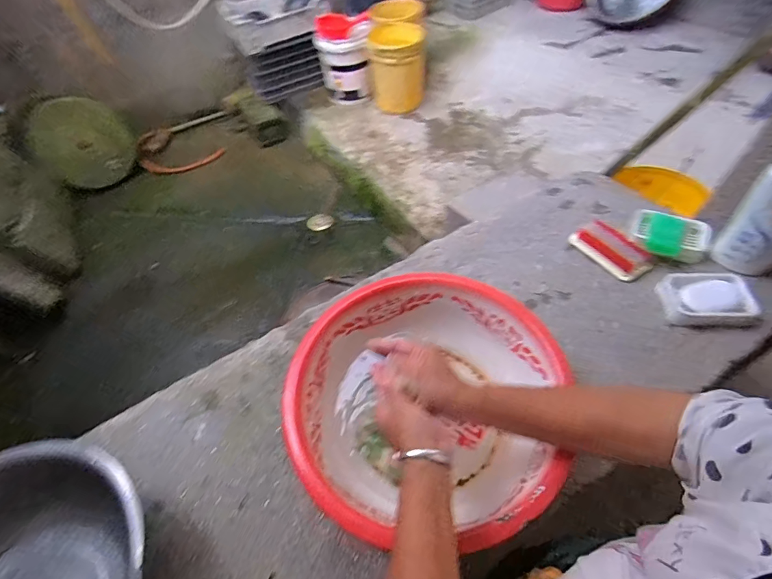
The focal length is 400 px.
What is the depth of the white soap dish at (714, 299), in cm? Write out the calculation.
Edge pixels: (659, 299), (756, 299)
Actual span across the view ~ 15.6 cm
Span in the image = 756 - 659 = 97 px
Distance = focal length * actual span / span in the image = 400 * 15.6 / 97 = 64.3 cm
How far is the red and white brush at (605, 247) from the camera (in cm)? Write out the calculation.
Edge pixels: (580, 227), (644, 274)
Actual span across the view ~ 14.4 cm
Span in the image = sqrt((644 - 580)**2 + (274 - 227)**2) = 79 px
Distance = focal length * actual span / span in the image = 400 * 14.4 / 79 = 72.9 cm
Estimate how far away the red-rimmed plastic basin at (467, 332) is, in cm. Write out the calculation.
Edge pixels: (284, 381), (573, 381)
Actual span across the view ~ 38.9 cm
Span in the image = 573 - 284 = 289 px
Distance = focal length * actual span / span in the image = 400 * 38.9 / 289 = 53.8 cm
